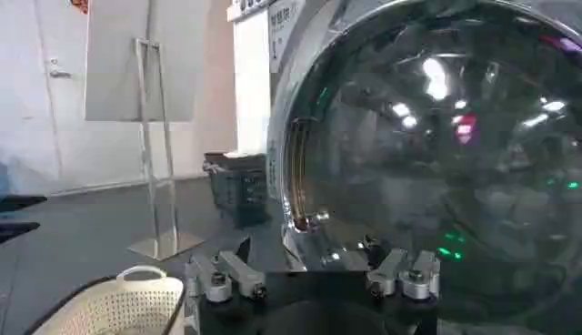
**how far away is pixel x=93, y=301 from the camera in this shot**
The z-distance from the camera to pixel x=93, y=301 is 71.3 cm.

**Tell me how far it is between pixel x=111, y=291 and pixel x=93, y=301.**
The distance of pixel x=111, y=291 from pixel x=93, y=301 is about 4.3 cm.

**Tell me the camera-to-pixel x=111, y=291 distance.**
The distance between the lens and pixel x=111, y=291 is 74.7 cm.

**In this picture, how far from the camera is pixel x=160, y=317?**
The distance from the camera to pixel x=160, y=317 is 77.8 cm.

